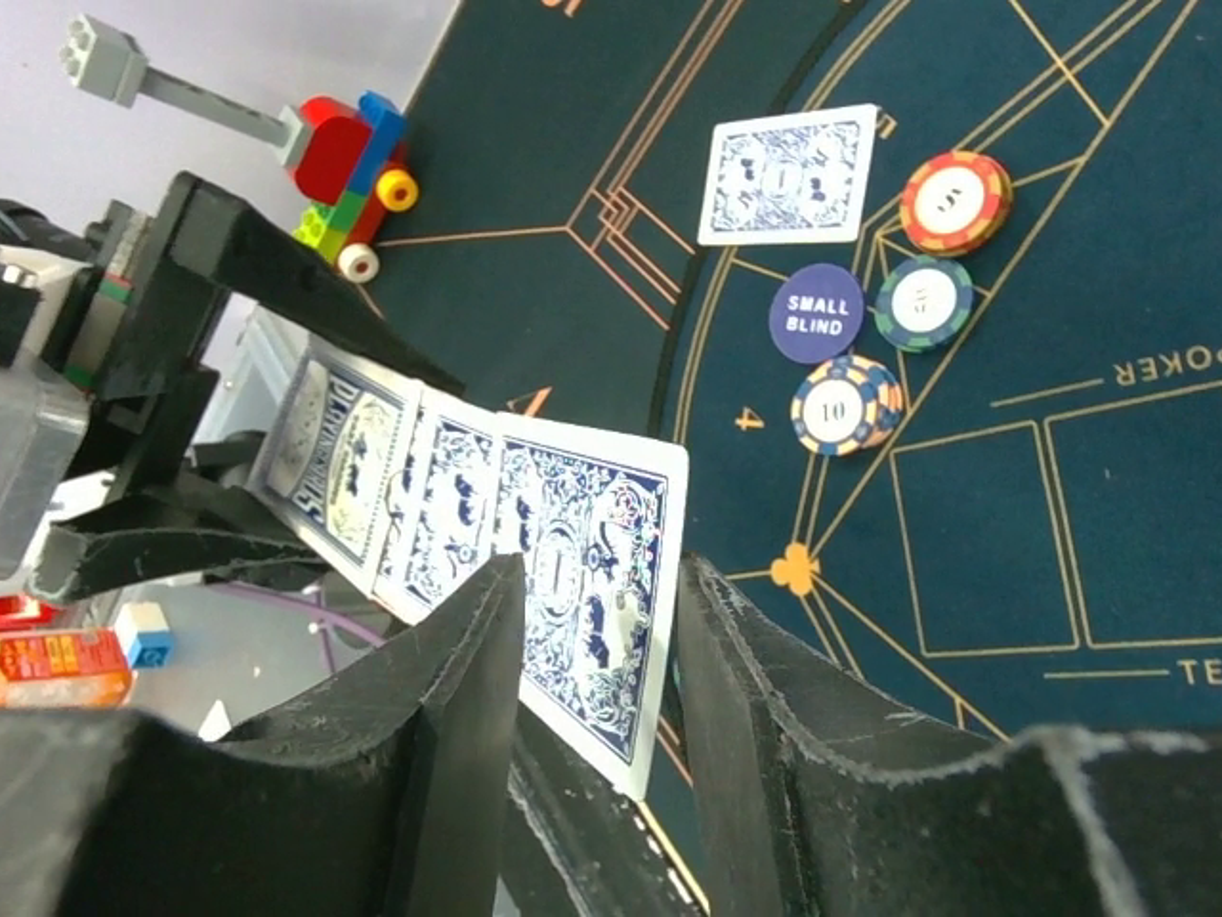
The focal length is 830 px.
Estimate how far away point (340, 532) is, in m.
0.257
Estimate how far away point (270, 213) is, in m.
0.683
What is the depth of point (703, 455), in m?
0.428
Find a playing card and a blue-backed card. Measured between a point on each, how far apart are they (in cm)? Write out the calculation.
Playing card: at (785, 180), depth ≈ 40.8 cm
Blue-backed card: at (331, 463), depth ≈ 26.5 cm
Difference across the image ≈ 22.6 cm
Depth difference = 40.8 - 26.5 = 14.3 cm
Distance = sqrt(difference across the image^2 + depth difference^2) = sqrt(22.6^2 + 14.3^2) = 26.7 cm
